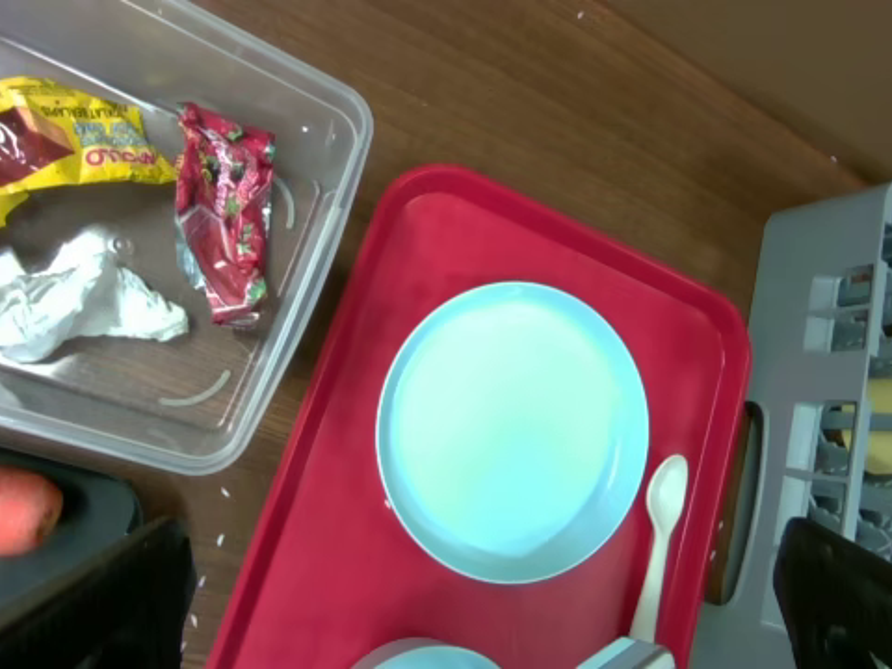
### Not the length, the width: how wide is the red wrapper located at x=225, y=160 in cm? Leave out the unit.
4.6

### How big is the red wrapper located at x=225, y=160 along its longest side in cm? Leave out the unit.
11.0

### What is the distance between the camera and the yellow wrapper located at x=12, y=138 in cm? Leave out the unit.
26.7

